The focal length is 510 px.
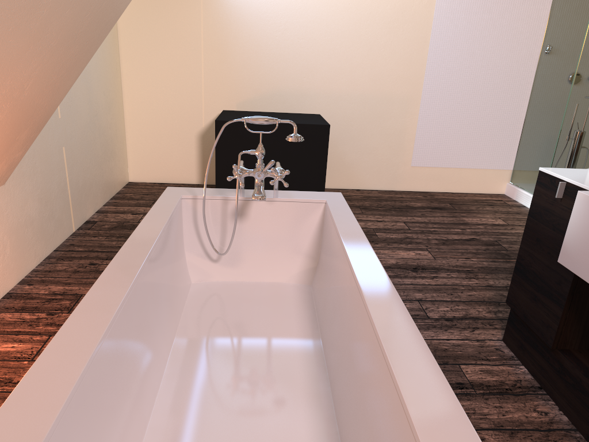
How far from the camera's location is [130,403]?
1.30m

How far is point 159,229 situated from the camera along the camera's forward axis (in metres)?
1.75

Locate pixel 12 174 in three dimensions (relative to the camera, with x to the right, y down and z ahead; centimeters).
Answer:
(-150, -35, 271)

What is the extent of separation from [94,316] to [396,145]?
4359 millimetres

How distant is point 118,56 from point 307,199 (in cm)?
329

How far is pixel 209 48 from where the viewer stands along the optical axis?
469 centimetres

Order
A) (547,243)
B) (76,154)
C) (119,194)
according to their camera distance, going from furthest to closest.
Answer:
(119,194) > (76,154) > (547,243)

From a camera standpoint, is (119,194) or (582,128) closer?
(582,128)

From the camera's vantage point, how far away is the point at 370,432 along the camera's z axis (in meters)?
1.17

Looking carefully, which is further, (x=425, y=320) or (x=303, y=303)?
(x=425, y=320)

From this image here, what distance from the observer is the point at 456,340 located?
2452 millimetres

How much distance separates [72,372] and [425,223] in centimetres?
361

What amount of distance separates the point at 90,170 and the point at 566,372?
3.44m

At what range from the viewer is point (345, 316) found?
1577mm

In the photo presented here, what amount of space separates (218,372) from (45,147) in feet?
7.23

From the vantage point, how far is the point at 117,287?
1.31 m

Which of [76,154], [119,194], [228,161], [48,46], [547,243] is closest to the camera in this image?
[48,46]

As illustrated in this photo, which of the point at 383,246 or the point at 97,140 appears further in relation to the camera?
the point at 97,140

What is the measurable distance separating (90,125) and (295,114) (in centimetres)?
172

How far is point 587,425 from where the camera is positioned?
1832 mm

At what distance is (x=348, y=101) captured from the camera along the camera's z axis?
492cm

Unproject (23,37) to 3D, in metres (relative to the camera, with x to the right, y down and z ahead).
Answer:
(-0.86, -0.65, 1.62)

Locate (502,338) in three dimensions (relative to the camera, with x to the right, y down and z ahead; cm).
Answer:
(102, 47, 249)
